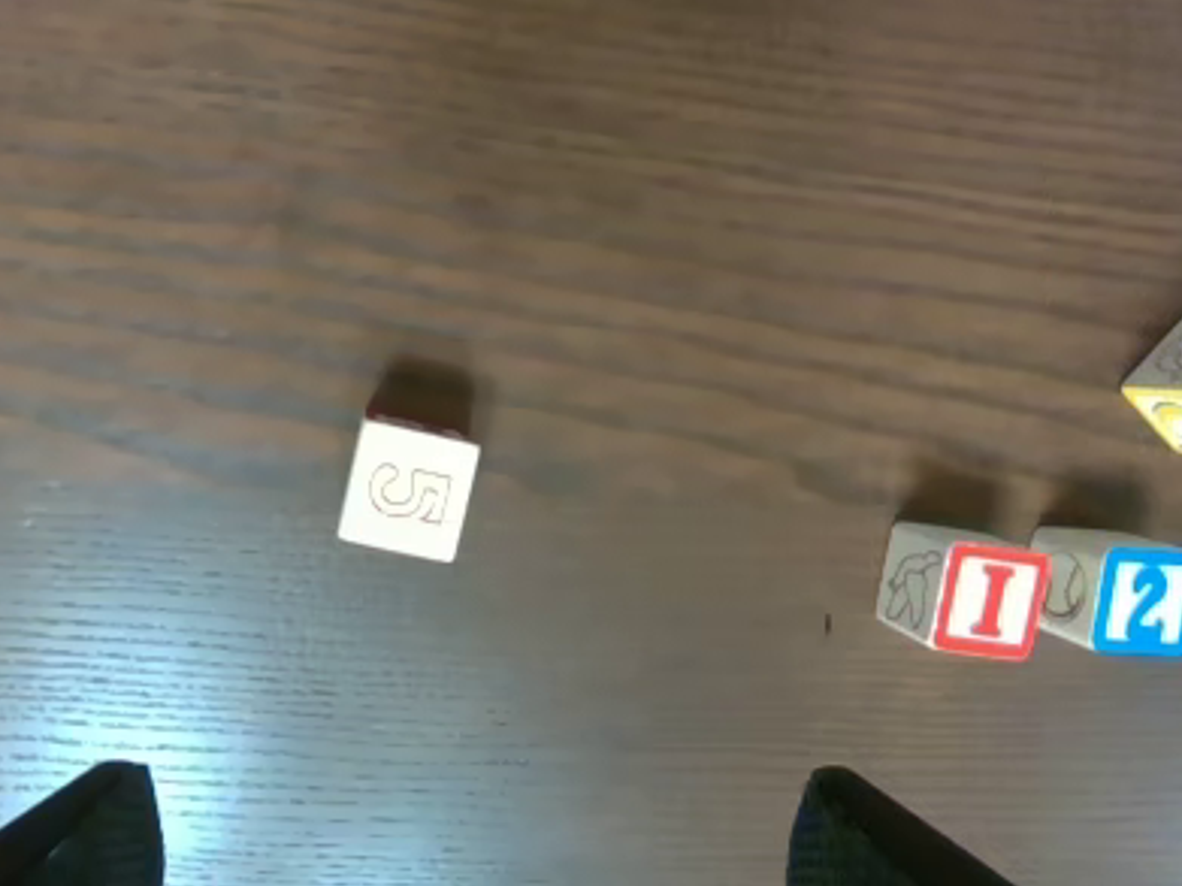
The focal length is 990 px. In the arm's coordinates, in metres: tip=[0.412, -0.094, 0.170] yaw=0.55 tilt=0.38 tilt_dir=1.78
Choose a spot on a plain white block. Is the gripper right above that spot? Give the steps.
Plain white block: pixel (415, 467)
Spot straight below the gripper: (385, 545)
Gap right in the image: about 0.008 m
Gap up in the image: about 0.019 m
Image right, in the arm's axes = (cos(yaw), sin(yaw)) = (cos(0.55), sin(0.55)) = (0.853, 0.523)
Image up, in the arm's axes = (-sin(yaw), cos(yaw)) = (-0.523, 0.853)
Move = gap right * image right + gap up * image up = 0.008 * (0.853, 0.523) + 0.019 * (-0.523, 0.853) = (-0.003, 0.020) m
New position = tip + move = (0.412, -0.094) + (-0.003, 0.020) = (0.409, -0.074) m
Length of the move = sqrt((-0.003)^2 + 0.020^2) = 0.02022 m
Lined up (within 0.02 m)? 0.02022 >= 0.02, so no
